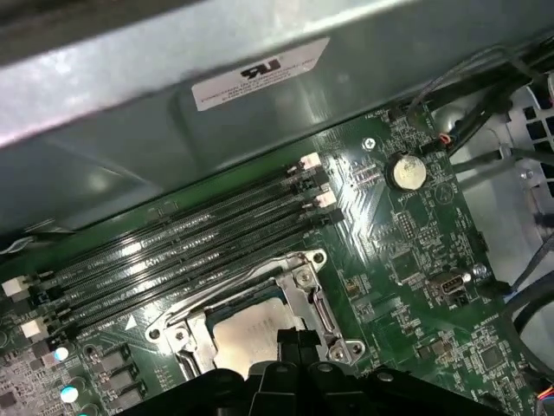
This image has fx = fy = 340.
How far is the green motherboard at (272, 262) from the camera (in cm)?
18.9
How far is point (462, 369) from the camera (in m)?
0.205
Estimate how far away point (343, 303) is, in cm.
19.4
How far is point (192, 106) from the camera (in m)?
0.076
